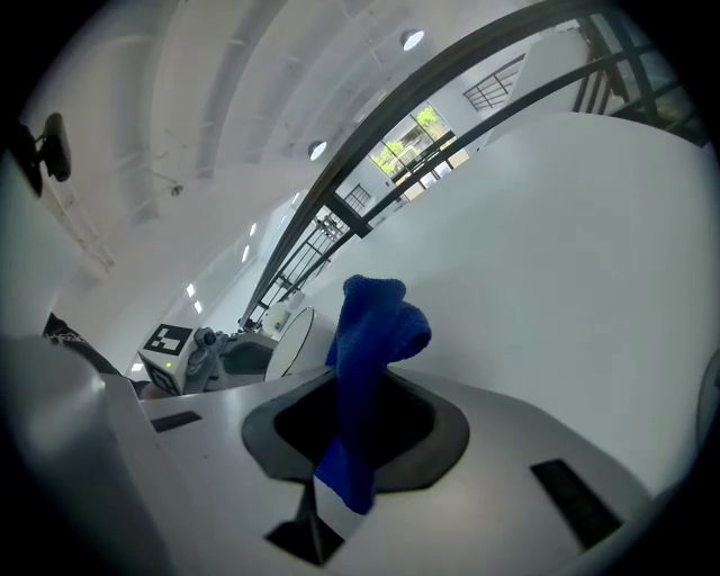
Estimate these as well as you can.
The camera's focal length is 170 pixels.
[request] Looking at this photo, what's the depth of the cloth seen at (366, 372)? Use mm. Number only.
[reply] 89
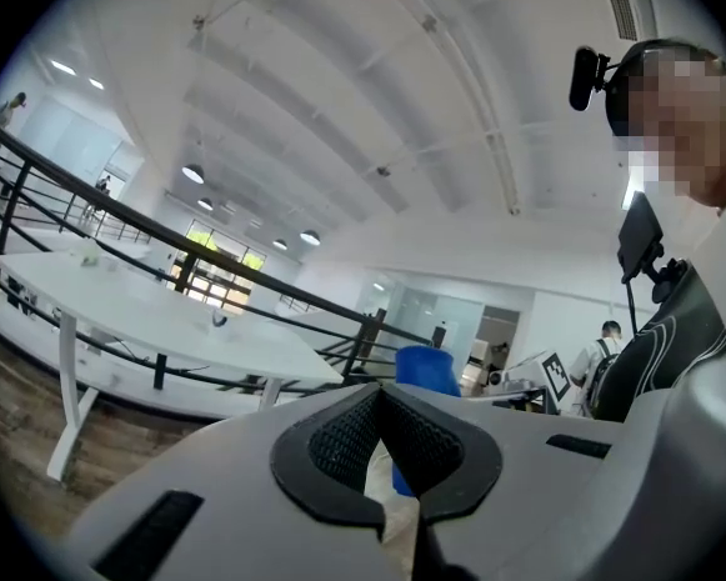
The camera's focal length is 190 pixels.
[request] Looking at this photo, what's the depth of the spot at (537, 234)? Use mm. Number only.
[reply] 2205
